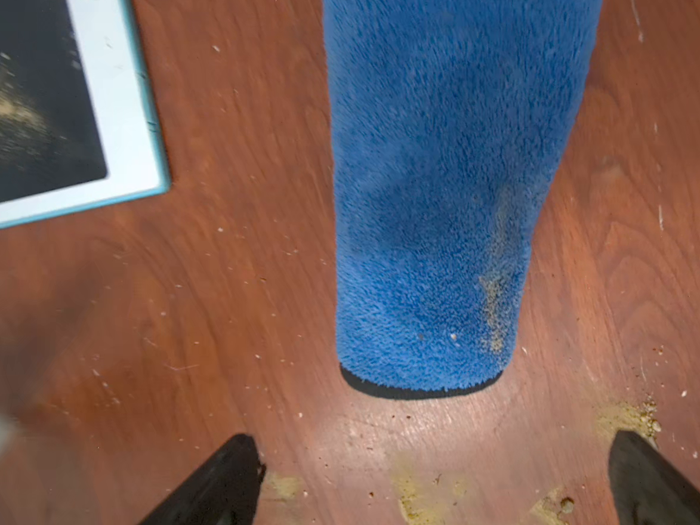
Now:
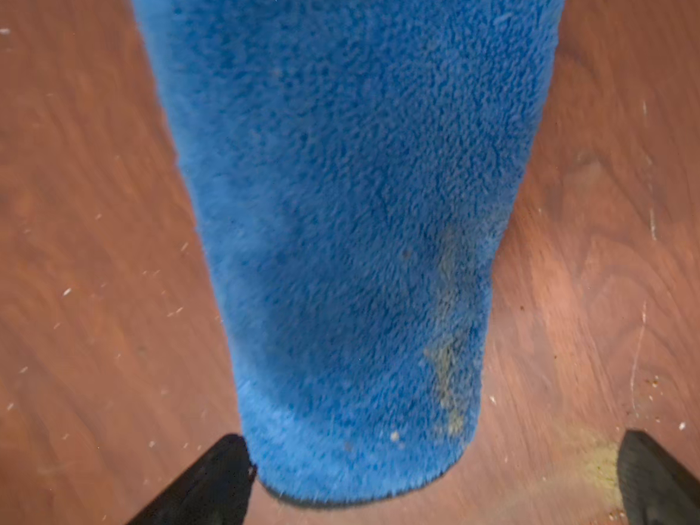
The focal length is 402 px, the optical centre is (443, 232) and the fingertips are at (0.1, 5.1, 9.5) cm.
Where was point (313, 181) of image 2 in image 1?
[425, 140]
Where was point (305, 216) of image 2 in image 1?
[417, 162]
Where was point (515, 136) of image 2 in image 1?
[555, 129]
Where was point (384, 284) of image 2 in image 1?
[460, 215]
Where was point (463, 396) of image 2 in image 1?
[504, 323]
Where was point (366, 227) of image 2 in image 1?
[453, 173]
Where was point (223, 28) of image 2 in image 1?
[385, 46]
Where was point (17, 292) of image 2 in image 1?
[187, 226]
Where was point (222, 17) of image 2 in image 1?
[386, 40]
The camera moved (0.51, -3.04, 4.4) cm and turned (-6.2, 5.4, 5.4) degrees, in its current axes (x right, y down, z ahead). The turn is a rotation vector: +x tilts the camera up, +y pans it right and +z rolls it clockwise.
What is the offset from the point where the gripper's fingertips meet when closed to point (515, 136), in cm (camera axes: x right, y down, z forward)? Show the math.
Same point in image 1: (555, 129)
Lens distortion: small, but non-square pixels can throw off triangulation
Depth by eye ≈ 11.0 cm
Right of the camera = (x - centre x) · depth / focal length = (515 - 443) · 11.0 / 402 = 2.0 cm
Down from the camera = (y - centre y) · depth / focal length = (136 - 232) · 11.0 / 402 = -2.6 cm
Offset = (right, down, depth) - fingertips = (2.0, -2.6, 11.0) - (0.1, 5.1, 9.5) = (1.9, -7.7, 1.5) cm
Between the fingers? no
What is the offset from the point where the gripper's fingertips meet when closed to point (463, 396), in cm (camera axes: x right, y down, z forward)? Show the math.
Same point in image 1: (504, 323)
Lens distortion: small
Corrected for the turn = (504, 323) rotated by (6.2, -5.4, -5.4) degrees = (471, 273)
Parallax in y = 273 - 396 = -123 px
Pixels from centre = 273 - 232 = 41 px
Depth = (focal length · move down - pixels from centre · move ahead) / parallax = (402 · (-3.04) - 41 · 4.4) / (-123) = (-1222.08 - 180.4) / (-123) = -1402.48 / (-123) = 11.4 cm
Right of the camera ≈ 0.6 cm
Down from the camera ≈ 4.3 cm
Offset = (right, down, depth) - fingertips = (0.6, 4.3, 11.4) - (0.1, 5.1, 9.5) = (0.5, -0.8, 1.9) cm
Between the fingers? no
